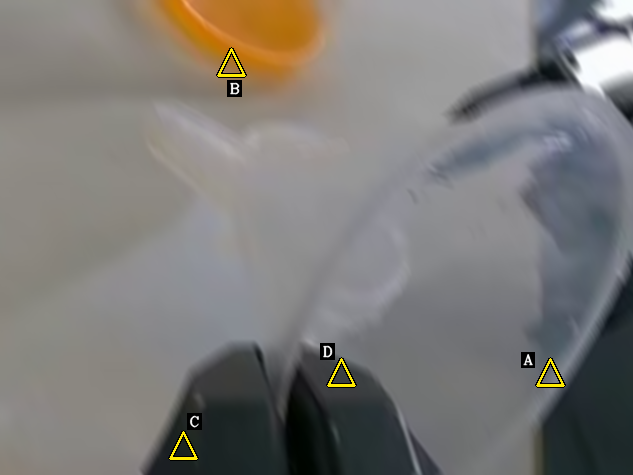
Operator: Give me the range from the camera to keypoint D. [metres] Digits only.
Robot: 0.09
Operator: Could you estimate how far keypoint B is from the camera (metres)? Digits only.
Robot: 0.40
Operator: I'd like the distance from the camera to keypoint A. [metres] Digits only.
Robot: 0.16
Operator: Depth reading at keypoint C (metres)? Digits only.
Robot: 0.07
